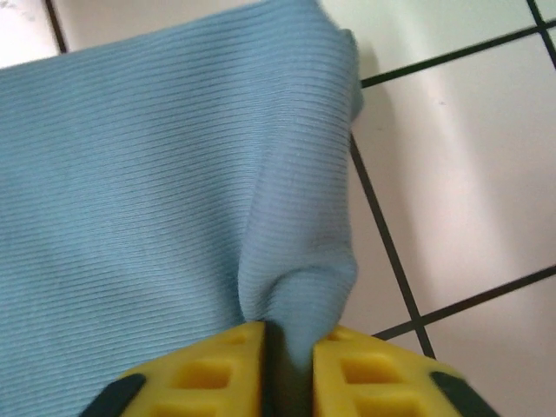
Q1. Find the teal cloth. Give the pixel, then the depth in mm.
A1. x=300, y=287, 78 millimetres

